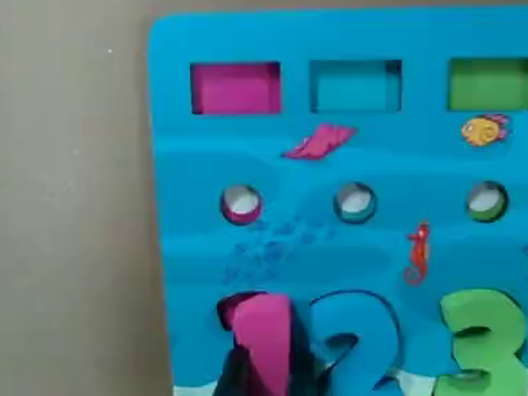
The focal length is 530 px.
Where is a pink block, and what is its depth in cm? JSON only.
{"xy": [239, 88], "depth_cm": 14.3}
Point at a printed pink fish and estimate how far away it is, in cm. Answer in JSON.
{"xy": [327, 136], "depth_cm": 14.3}
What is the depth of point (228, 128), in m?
0.144
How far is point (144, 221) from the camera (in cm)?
15.9
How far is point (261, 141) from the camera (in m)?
0.144
